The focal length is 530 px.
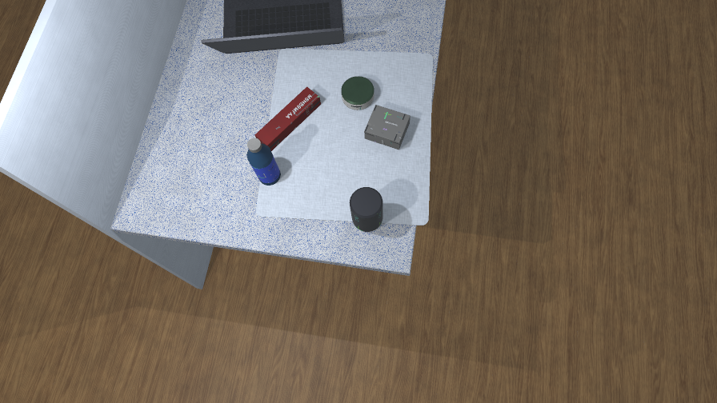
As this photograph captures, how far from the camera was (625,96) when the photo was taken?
2172 mm

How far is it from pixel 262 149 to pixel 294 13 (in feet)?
1.653

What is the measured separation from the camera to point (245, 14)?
1.494m

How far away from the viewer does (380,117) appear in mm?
1326

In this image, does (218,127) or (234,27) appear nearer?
(218,127)

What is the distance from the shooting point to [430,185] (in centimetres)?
207.2

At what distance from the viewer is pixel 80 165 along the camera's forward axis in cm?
115.1

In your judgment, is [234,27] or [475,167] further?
[475,167]

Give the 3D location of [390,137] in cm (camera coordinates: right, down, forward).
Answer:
(7.7, -15.8, 130.6)

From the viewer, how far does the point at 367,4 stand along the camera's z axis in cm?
150.3

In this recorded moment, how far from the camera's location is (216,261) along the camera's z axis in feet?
6.572

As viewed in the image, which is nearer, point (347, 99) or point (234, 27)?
point (347, 99)

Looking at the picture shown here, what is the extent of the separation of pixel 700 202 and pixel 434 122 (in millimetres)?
1039

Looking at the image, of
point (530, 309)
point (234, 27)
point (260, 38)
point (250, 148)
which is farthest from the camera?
point (530, 309)

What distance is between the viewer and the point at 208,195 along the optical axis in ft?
4.334

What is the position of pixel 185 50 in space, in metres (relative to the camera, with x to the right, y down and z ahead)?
(-0.479, -0.417, 1.475)

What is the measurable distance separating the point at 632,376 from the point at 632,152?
2.773 feet

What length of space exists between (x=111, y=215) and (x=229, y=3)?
673mm

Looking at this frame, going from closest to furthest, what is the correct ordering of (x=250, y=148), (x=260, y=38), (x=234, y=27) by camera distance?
(x=250, y=148) → (x=260, y=38) → (x=234, y=27)

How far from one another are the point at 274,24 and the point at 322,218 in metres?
0.584

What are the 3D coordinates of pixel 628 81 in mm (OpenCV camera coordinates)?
(1111, -492, 2194)

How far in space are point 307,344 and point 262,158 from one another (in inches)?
35.95

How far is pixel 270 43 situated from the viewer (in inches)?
53.41
